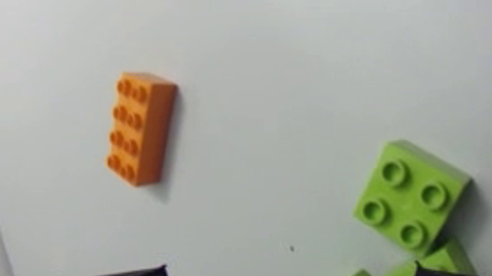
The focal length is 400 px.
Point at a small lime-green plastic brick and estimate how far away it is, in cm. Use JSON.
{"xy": [415, 188], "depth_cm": 13.3}
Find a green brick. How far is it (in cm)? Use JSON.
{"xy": [450, 259], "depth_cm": 12.8}
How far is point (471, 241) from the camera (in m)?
0.142
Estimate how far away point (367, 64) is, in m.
0.157
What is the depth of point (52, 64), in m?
0.319
